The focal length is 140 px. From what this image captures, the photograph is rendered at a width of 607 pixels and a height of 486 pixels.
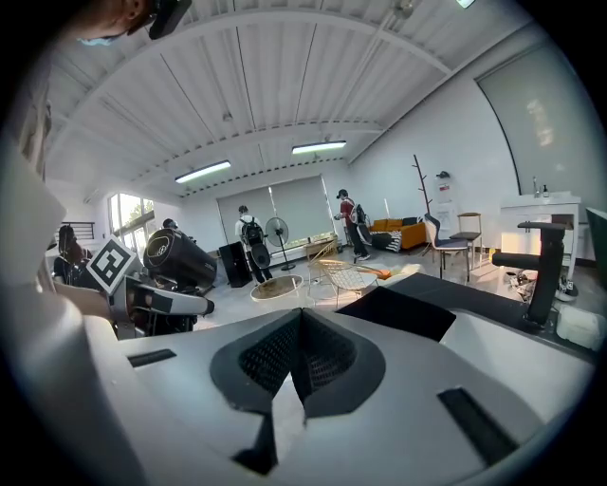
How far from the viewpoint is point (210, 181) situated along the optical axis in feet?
11.655

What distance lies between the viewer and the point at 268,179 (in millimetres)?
4179

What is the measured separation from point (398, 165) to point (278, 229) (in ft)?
11.131

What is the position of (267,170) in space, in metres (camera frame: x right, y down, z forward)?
(-1.073, -2.142, 4.079)

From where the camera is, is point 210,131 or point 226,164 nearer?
point 210,131

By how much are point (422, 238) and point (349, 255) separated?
5.597ft

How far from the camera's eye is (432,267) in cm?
167.8

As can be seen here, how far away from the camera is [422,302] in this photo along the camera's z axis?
28.4 centimetres

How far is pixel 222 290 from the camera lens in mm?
3191

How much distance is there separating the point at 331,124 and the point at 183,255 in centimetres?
329.6

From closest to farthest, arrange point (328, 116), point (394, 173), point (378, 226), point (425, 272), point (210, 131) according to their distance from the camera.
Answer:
point (425, 272), point (210, 131), point (328, 116), point (394, 173), point (378, 226)

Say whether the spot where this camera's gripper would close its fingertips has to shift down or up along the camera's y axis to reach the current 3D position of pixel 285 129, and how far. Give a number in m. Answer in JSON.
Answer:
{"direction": "up", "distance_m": 2.106}

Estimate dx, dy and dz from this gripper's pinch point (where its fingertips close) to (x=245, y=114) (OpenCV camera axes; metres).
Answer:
(-0.885, -1.999, 1.597)

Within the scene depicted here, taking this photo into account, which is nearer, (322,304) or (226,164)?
(322,304)

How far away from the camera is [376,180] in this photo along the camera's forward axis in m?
3.563

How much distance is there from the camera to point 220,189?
3977 mm

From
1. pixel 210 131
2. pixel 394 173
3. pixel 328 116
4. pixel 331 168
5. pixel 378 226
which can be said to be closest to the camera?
pixel 210 131

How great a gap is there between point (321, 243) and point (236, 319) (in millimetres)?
2976

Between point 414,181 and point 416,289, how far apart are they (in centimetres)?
320.0

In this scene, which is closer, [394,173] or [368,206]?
[394,173]

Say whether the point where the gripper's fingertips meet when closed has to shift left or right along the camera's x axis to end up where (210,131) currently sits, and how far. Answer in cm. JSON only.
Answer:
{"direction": "left", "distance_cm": 152.4}

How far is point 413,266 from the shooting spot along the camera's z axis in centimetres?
136.3

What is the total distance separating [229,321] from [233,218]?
3.206 m

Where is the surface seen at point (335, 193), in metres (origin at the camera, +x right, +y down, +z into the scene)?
(1.056, -1.539, 4.499)

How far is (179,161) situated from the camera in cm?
203.0

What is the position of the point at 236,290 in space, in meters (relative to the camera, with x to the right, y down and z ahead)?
(-1.506, 1.153, 2.992)

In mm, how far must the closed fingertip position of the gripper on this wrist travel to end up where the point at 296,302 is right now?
1481
